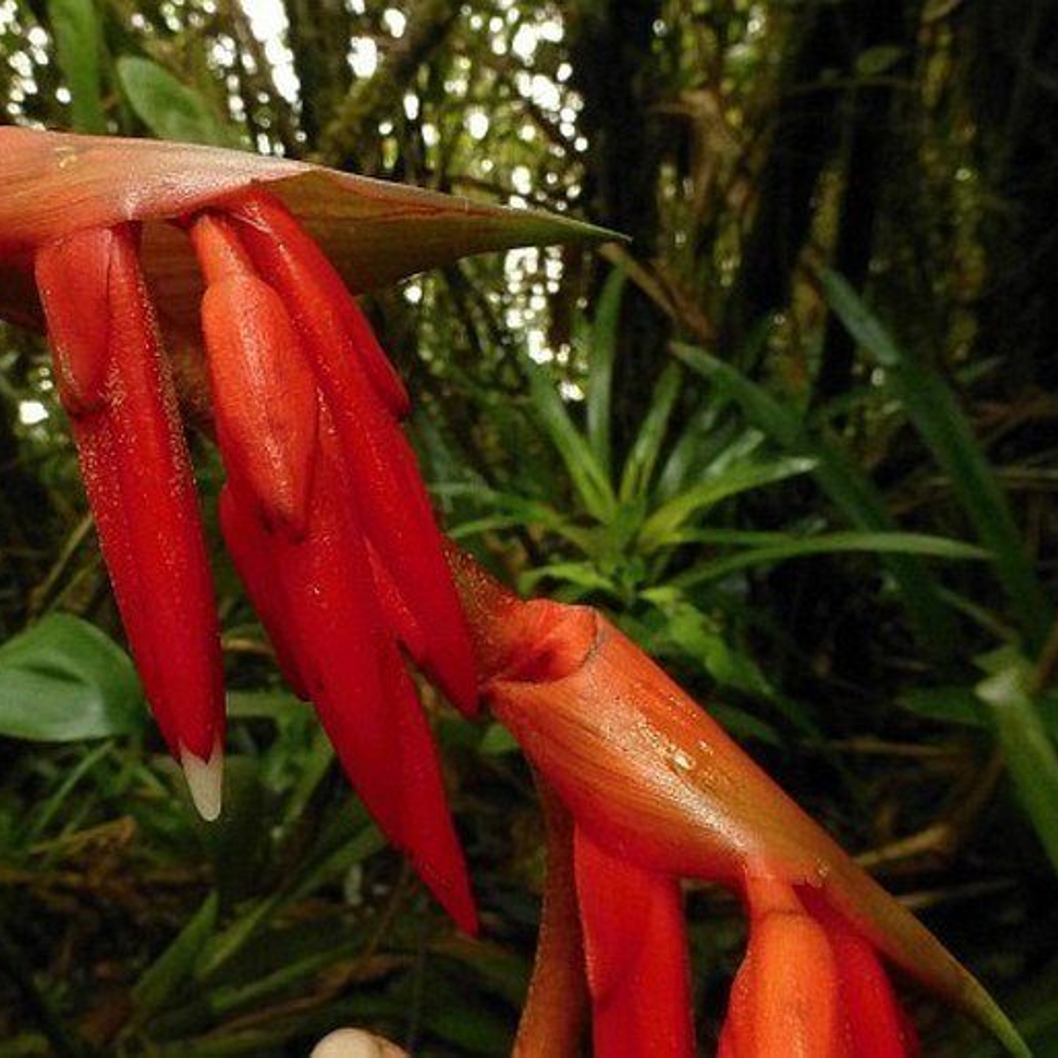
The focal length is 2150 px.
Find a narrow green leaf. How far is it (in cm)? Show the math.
Location: (951, 453)
Opposite edges: (832, 272), (1046, 630)
Span in pixels = √((1046 - 832)² + (630 - 272)²) = 417 px
True span ≈ 25.0 cm
Distance from the camera = focal length · true span / span in pixels = 2150 · 25.0 / 417 = 128.9 cm
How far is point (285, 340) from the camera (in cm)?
51.2
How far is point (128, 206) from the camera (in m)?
0.538
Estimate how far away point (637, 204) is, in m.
1.707
